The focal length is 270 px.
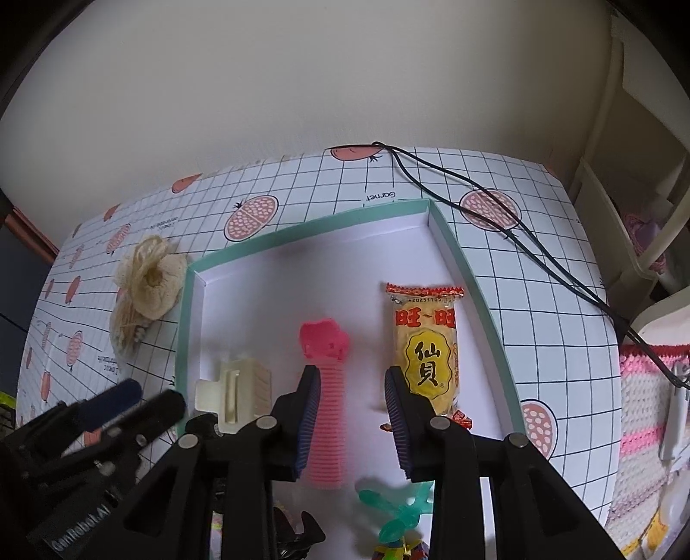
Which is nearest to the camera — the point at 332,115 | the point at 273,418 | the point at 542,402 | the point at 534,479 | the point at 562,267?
the point at 534,479

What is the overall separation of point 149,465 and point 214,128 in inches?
19.01

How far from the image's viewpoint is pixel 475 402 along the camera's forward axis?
157mm

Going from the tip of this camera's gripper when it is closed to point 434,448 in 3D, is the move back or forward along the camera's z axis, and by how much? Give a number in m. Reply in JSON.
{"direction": "back", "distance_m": 0.063}

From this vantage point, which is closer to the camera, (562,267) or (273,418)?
(273,418)

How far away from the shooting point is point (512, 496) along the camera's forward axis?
1.64 inches

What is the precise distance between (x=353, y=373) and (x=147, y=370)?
0.220m

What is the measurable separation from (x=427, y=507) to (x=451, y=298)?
0.142 metres

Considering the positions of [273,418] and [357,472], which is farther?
[357,472]

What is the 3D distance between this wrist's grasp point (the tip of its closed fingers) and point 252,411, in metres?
0.073

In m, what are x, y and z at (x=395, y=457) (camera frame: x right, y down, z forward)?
(0.033, 0.105, 0.150)

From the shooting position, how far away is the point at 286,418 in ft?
0.263

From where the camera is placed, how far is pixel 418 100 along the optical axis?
0.285 meters

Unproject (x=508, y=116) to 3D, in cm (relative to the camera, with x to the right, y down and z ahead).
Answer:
(24.2, -27.2, 26.5)

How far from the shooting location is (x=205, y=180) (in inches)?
14.10

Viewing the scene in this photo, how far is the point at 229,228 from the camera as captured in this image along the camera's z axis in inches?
11.16

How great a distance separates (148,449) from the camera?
6.84 inches

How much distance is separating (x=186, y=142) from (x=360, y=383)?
48.9cm

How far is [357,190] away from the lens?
273mm

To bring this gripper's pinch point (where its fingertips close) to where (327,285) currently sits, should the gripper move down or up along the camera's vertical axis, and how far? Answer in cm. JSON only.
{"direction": "up", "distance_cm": 4.7}

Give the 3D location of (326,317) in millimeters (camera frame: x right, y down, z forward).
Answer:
(-15, 14, 205)

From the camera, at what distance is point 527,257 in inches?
7.88

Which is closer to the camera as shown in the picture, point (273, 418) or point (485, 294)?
point (273, 418)

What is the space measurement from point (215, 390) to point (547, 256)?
0.306 meters

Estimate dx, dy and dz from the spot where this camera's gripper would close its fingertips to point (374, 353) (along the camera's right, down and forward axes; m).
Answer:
(0.020, 0.002, 0.057)

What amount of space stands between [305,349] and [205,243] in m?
0.207

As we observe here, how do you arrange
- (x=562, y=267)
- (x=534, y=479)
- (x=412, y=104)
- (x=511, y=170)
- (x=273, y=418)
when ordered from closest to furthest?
(x=534, y=479) → (x=273, y=418) → (x=562, y=267) → (x=511, y=170) → (x=412, y=104)
